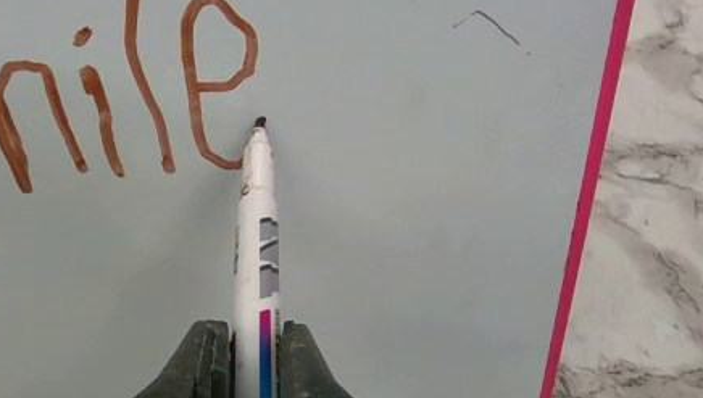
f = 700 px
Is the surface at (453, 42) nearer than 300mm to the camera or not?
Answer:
Yes
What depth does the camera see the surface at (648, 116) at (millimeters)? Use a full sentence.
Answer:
The distance between the camera and the surface at (648, 116) comes out to 470mm.
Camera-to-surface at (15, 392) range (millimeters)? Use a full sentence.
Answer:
The camera is separated from the surface at (15, 392) by 220mm.
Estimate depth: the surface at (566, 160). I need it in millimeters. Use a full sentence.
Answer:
The surface at (566, 160) is at a depth of 244mm.
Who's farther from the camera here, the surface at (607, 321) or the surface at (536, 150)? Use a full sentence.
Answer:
Of the pair the surface at (607, 321) and the surface at (536, 150), the one farther out is the surface at (607, 321).
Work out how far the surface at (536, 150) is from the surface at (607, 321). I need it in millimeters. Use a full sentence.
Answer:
Taking depth into account, the surface at (536, 150) and the surface at (607, 321) are 205mm apart.
